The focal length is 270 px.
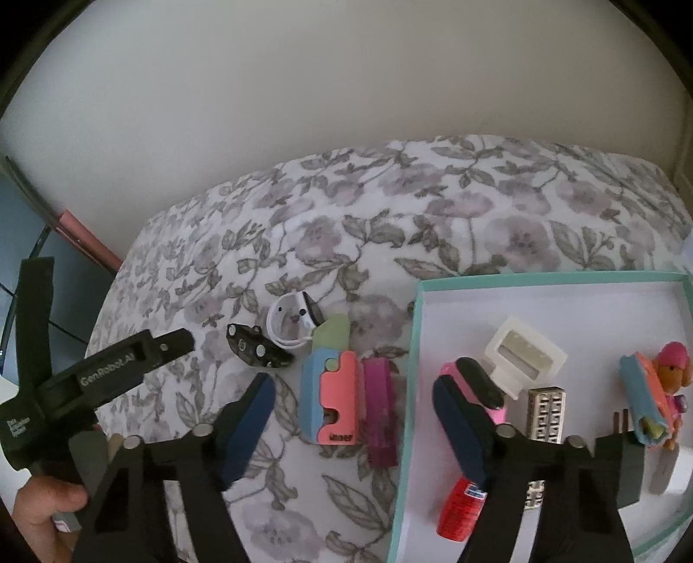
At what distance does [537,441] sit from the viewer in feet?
0.205

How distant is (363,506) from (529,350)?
0.506ft

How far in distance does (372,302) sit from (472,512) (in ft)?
0.585

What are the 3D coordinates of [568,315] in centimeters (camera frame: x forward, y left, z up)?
(15.5, -16.6, -0.7)

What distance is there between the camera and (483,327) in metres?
0.179

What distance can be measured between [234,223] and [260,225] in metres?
0.067

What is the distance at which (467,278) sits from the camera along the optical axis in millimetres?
173

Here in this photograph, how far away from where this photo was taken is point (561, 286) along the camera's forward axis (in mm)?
156

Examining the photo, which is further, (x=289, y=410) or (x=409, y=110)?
(x=409, y=110)

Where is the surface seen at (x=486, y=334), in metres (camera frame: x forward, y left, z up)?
(0.176, -0.098, -0.021)

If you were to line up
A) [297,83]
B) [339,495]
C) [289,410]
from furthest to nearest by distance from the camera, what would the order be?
[297,83] > [289,410] > [339,495]

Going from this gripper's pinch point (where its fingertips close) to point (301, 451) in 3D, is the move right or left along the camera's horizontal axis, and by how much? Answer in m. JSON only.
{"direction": "left", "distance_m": 0.041}

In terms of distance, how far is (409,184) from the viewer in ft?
0.909

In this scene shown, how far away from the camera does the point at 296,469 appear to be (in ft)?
0.591

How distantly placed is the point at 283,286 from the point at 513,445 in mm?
245

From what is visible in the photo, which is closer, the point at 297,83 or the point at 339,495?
the point at 339,495

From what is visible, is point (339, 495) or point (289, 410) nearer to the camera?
point (339, 495)

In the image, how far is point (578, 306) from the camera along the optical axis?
0.153 m

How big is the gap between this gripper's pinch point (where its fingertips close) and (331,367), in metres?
0.059

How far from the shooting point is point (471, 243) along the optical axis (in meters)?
0.213

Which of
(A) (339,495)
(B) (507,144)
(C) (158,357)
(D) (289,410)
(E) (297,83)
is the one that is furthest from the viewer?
(E) (297,83)

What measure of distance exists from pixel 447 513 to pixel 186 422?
0.881 ft

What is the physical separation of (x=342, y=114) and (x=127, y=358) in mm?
416

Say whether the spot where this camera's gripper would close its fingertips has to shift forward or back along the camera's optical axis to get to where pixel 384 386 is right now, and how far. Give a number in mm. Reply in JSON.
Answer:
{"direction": "forward", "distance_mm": 53}

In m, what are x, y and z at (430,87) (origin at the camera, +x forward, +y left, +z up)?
(0.268, -0.111, 0.305)

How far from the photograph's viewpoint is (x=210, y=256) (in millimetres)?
357

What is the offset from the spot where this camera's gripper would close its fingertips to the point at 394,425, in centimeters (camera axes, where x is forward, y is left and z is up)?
(4.4, -2.9, -4.8)
